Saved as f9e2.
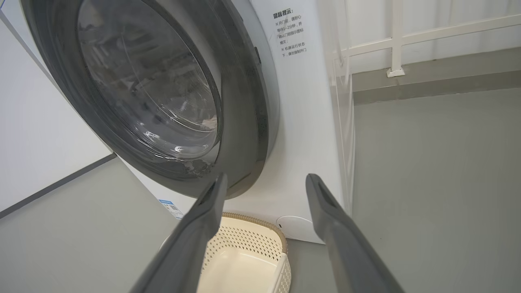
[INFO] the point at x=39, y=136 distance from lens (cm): 118.4
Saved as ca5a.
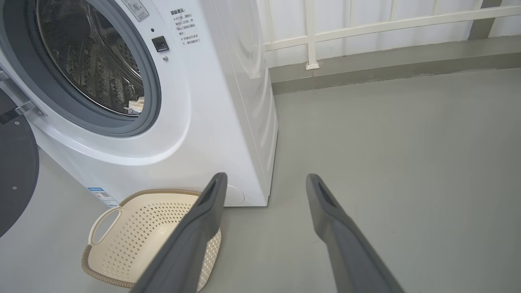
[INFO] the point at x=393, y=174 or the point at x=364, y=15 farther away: point at x=364, y=15
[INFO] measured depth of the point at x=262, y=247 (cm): 46.9
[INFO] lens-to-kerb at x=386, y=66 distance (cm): 90.9
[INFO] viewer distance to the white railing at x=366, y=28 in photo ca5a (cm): 92.7
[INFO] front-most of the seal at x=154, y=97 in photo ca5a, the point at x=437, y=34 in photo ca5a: seal at x=154, y=97 in photo ca5a
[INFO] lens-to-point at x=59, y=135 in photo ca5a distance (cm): 48.0
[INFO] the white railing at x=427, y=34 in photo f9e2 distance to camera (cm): 76.1
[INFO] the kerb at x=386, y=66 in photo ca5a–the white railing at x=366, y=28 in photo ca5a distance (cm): 21.0
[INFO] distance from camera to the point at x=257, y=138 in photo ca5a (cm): 47.3
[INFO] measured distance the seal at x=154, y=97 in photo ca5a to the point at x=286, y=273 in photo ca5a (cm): 44.1
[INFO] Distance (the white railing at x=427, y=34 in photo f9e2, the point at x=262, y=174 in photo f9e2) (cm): 91.3
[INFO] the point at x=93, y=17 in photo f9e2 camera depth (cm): 27.9
